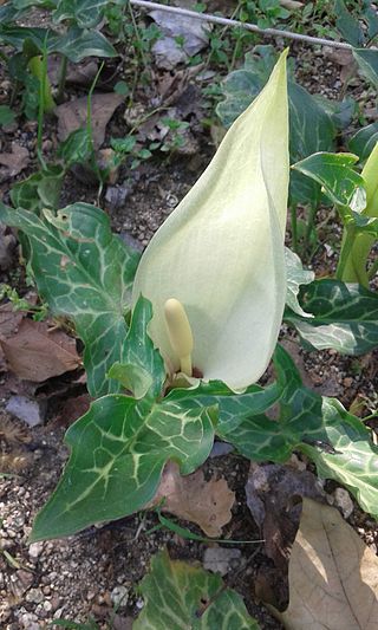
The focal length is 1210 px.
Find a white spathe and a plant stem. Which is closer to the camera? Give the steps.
White spathe: at (229, 248), depth ≈ 71.8 cm
Plant stem: at (90, 129), depth ≈ 93.3 cm
Compare the depths: 71.8 < 93.3
Closer: white spathe
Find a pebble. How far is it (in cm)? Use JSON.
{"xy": [27, 410], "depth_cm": 84.2}
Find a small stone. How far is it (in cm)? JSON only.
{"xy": [221, 559], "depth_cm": 80.4}
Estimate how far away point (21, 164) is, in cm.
97.1
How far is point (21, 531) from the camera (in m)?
0.796
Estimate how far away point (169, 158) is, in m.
0.991
